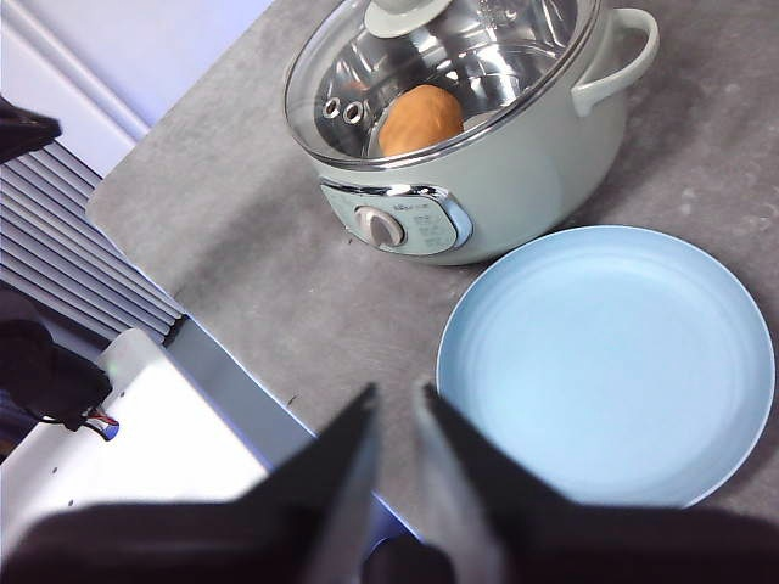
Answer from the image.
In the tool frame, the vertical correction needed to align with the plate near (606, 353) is 9.7 cm down.
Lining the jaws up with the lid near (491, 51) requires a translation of 8.0 cm to the right and 9.2 cm up.
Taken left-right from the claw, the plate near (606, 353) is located 13.7 cm to the right.
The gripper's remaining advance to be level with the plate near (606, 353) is 20.6 cm.
